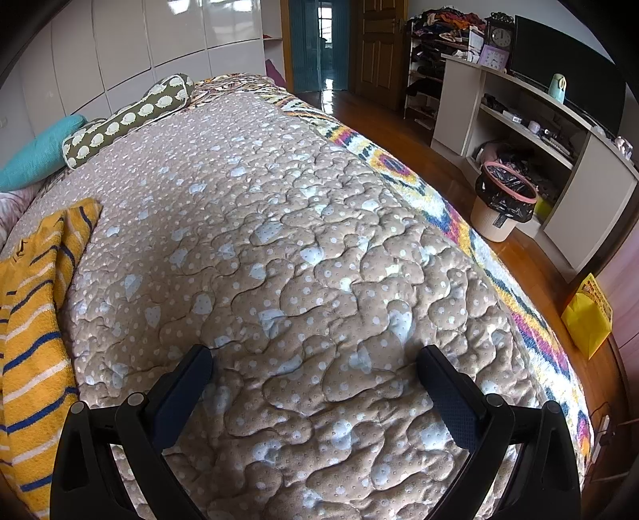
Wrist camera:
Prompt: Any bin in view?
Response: yes

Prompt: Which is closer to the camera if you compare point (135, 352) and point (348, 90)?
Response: point (135, 352)

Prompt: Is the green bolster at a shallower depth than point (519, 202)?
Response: yes

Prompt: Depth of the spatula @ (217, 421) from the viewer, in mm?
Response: spatula not found

